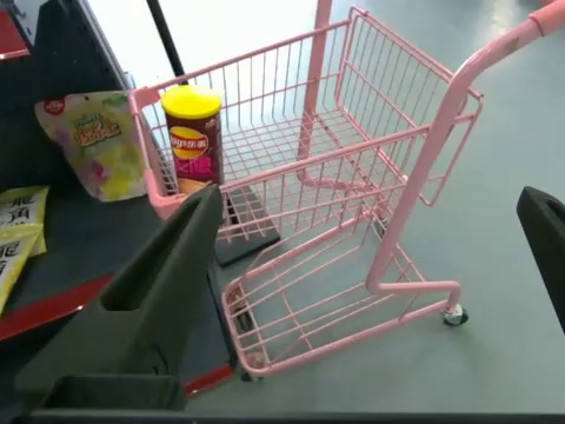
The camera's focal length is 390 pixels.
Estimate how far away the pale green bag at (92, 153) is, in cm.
70.0
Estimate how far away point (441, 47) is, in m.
2.379
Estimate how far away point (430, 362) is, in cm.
108.3
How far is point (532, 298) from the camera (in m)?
1.216
